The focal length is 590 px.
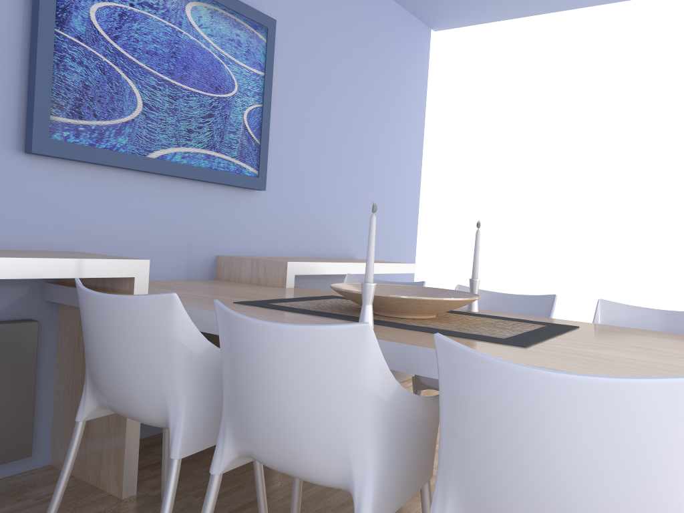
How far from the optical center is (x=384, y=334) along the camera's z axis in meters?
1.52

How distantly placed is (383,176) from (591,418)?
3.50 meters

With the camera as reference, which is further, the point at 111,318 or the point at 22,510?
the point at 22,510

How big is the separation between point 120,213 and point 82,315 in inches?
36.8

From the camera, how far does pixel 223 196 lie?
118 inches

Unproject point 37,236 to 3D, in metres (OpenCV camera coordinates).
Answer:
(-1.15, -0.07, 2.23)

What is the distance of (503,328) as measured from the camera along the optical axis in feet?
5.79

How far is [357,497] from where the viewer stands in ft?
3.98

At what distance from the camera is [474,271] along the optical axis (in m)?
2.22

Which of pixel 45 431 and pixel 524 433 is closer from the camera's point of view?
pixel 524 433

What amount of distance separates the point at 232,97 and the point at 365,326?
205 centimetres

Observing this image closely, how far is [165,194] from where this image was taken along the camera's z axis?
2.70 m

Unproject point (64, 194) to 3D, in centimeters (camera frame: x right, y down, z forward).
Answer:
(-108, -24, 230)

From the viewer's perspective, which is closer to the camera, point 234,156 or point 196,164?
point 196,164

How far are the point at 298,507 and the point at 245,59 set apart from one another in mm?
2151

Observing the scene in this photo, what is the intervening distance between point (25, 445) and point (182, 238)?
108 centimetres

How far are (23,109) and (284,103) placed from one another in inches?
58.6

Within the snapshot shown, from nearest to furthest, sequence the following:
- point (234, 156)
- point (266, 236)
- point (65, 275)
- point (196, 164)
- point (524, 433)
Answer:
point (524, 433) < point (65, 275) < point (196, 164) < point (234, 156) < point (266, 236)

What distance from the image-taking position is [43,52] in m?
2.12

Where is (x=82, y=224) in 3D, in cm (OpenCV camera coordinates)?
(-104, -13, 237)

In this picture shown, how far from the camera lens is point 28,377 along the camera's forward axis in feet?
7.06

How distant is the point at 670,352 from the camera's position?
1529 mm

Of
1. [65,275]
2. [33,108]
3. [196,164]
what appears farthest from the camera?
[196,164]
